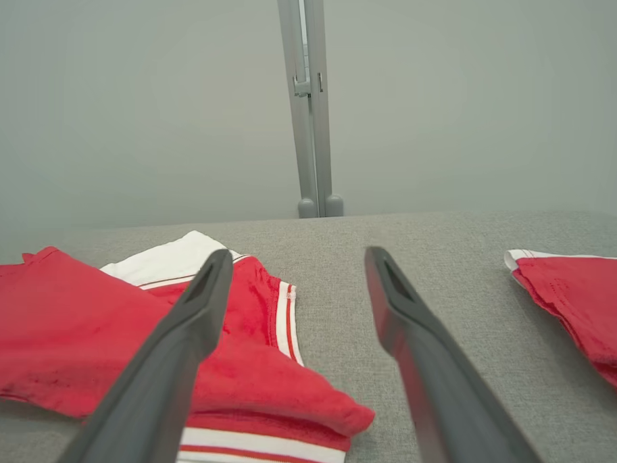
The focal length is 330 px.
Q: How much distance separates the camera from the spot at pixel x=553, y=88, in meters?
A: 0.598 meters
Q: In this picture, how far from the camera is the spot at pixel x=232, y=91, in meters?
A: 0.623 meters
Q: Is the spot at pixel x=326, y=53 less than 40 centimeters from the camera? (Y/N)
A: N
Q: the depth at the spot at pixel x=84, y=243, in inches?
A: 17.0 inches
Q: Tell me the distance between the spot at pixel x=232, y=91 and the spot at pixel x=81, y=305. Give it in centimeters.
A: 48.5 centimeters
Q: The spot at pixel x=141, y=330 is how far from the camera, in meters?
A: 0.253 meters
